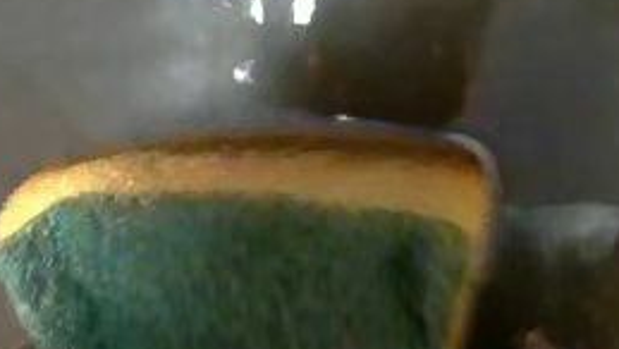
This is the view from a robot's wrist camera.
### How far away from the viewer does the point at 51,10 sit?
Approximately 10 cm.

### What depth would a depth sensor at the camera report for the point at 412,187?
Approximately 8 cm.

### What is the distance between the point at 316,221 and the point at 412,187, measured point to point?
Approximately 1 cm.

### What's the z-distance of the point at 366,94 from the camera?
Approximately 10 cm.

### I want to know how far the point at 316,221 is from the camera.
Approximately 8 cm.

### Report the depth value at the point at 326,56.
Approximately 10 cm.

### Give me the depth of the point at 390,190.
Approximately 8 cm.

